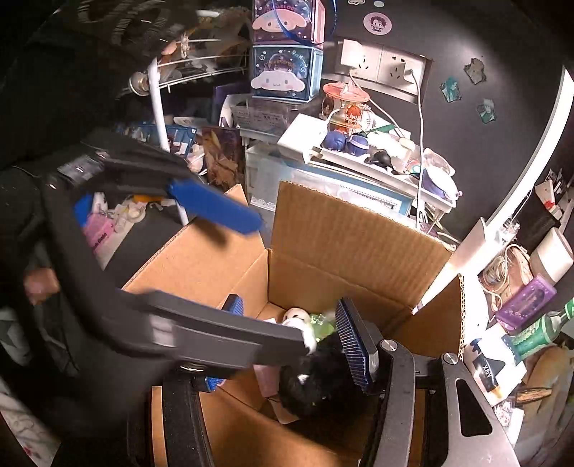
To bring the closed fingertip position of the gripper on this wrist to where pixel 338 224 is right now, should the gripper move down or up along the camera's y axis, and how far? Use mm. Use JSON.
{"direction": "up", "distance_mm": 51}

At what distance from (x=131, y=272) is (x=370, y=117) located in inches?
17.84

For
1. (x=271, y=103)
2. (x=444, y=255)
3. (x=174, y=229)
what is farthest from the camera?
(x=174, y=229)

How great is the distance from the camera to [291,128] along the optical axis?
9.53 inches

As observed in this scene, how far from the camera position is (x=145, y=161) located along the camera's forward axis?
0.296 ft

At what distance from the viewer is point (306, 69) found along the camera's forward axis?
0.705 ft

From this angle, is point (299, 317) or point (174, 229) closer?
point (299, 317)

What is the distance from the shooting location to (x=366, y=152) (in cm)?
25.0

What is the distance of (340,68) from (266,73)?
0.166m

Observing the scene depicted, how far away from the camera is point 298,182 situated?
0.862 ft

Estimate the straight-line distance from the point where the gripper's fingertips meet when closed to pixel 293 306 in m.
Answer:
0.123

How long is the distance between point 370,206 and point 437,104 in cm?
24.6

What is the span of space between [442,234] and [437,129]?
209 millimetres

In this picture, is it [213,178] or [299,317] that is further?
[213,178]

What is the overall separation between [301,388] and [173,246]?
0.122m

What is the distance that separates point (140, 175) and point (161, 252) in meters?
0.043

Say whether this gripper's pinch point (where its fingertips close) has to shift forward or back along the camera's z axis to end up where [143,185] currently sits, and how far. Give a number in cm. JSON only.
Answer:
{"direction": "back", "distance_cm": 3.2}

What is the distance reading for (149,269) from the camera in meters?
0.104

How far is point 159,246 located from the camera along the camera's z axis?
1.075ft

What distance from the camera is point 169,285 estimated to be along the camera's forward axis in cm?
11.8

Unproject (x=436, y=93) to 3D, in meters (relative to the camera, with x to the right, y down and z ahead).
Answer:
(0.252, -0.253, 0.239)

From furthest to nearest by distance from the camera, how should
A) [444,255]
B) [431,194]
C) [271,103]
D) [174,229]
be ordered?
[174,229]
[271,103]
[431,194]
[444,255]

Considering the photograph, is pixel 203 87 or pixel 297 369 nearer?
pixel 297 369

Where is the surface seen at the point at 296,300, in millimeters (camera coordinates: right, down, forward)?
(11, 61, 237)

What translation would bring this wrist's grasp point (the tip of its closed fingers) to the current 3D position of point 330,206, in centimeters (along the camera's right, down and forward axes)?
(3.1, -6.4, 2.4)

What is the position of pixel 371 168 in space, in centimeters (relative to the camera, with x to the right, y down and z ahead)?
(10.0, -9.0, 23.6)

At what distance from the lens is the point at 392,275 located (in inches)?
6.23
